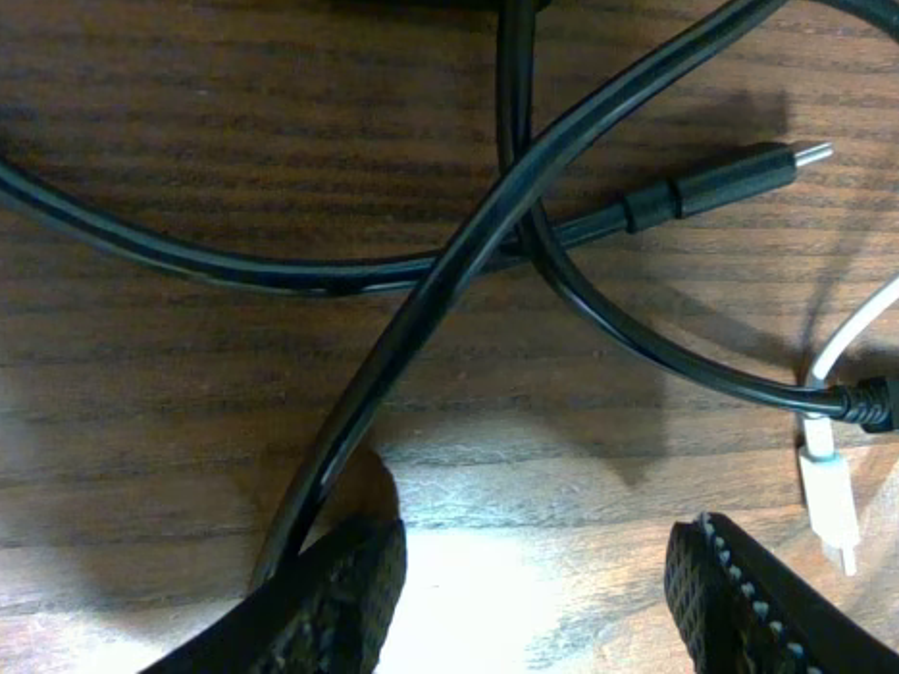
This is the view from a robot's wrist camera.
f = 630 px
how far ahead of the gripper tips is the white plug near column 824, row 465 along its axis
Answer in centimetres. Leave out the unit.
2.4
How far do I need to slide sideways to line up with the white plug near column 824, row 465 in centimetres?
5.6 right
